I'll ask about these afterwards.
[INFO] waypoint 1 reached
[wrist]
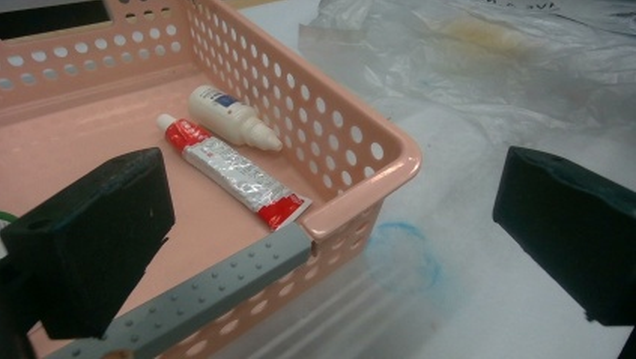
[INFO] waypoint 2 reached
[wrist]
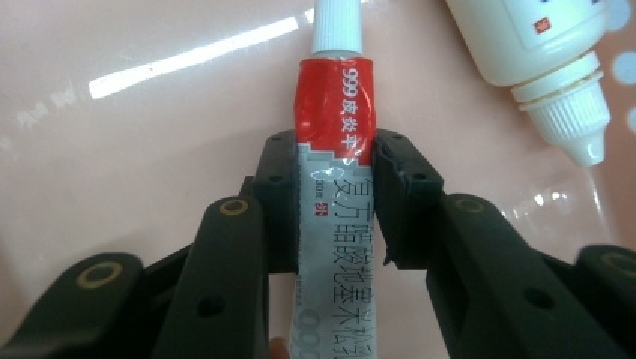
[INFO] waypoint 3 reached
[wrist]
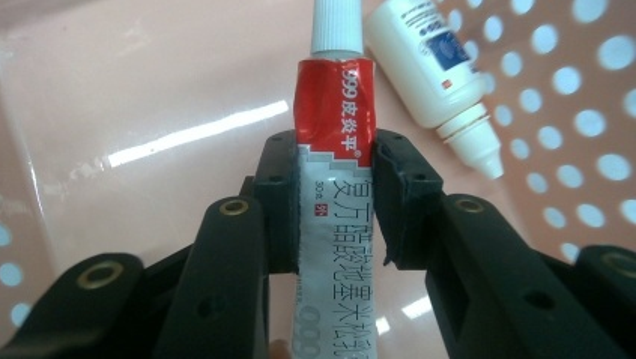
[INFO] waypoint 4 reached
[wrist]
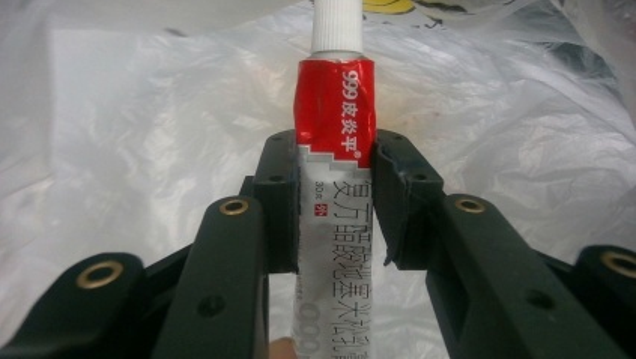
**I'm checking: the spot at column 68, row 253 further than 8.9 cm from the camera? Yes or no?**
yes

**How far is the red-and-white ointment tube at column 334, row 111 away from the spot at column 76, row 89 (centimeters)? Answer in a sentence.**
They're about 22.9 cm apart.

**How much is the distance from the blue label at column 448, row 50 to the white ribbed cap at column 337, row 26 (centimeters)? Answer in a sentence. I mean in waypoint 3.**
My estimate is 6.0 cm.

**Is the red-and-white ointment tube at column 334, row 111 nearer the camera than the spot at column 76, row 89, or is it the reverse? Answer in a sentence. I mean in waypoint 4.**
It's the red-and-white ointment tube at column 334, row 111.

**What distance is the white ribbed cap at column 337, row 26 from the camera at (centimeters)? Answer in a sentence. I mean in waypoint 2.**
It's 8.5 cm away.

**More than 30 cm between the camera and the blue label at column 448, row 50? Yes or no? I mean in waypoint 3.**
no

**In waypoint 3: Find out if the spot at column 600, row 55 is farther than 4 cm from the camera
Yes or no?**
yes

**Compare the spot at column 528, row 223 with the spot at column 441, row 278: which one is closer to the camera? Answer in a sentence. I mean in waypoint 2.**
The spot at column 441, row 278 is closer.

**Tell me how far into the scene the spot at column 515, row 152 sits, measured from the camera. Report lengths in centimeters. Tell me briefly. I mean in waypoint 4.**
Somewhere near 24.4 cm.

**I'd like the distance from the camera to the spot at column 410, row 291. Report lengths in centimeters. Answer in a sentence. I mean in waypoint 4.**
The camera is 18.1 cm from the spot at column 410, row 291.

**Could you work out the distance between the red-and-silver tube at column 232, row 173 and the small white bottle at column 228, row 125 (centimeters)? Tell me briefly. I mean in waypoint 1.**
Somewhere around 4.1 cm.

